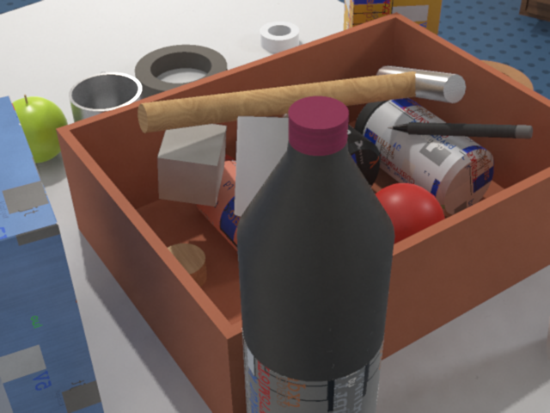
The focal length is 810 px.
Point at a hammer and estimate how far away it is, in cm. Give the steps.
Position in the image: (286, 95)
Edge pixels: (137, 112), (463, 80)
Size in pixels = √((463 - 137)² + (112 - 80)²) = 328 px
Real size ≈ 30.8 cm
Depth = focal length × real size / size in pixels = 810 × 30.8 / 328 = 76.1 cm
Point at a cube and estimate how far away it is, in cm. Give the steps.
Position in the image: (192, 163)
Edge pixels: (185, 201), (195, 126)
Size in pixels = √((195 - 185)² + (201 - 126)²) = 76 px
Real size ≈ 6.8 cm
Depth = focal length × real size / size in pixels = 810 × 6.8 / 76 = 72.5 cm
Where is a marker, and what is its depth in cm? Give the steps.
Position in the image: (466, 130)
Edge pixels: (387, 128), (532, 132)
Size in pixels = √((532 - 387)² + (132 - 128)²) = 145 px
Real size ≈ 13.9 cm
Depth = focal length × real size / size in pixels = 810 × 13.9 / 145 = 77.6 cm
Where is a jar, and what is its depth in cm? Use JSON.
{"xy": [427, 155], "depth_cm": 78.2}
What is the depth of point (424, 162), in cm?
78.2
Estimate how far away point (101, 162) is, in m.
0.772
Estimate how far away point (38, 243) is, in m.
0.498
